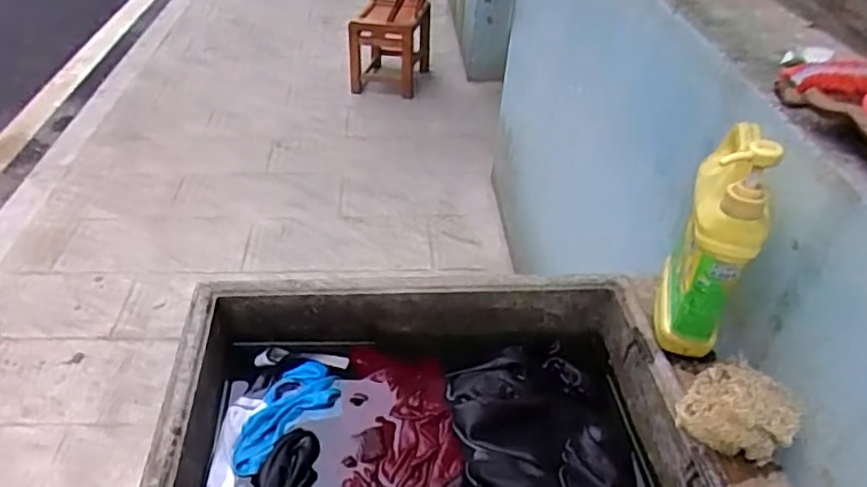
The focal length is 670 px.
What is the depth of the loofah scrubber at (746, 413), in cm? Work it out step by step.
Edge pixels: (690, 383), (792, 443)
Actual size ≈ 10.9 cm
Size in the image = √((792 − 690)² + (443 − 383)²) = 118 px
Depth = focal length × actual size ÷ size in the image = 670 × 10.9 ÷ 118 = 61.9 cm
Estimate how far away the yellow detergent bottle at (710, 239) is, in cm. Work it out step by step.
Edge pixels: (757, 123), (675, 355)
Actual size ≈ 24.7 cm
Size in the image = √((757 − 675)² + (355 − 123)²) = 246 px
Depth = focal length × actual size ÷ size in the image = 670 × 24.7 ÷ 246 = 67.3 cm
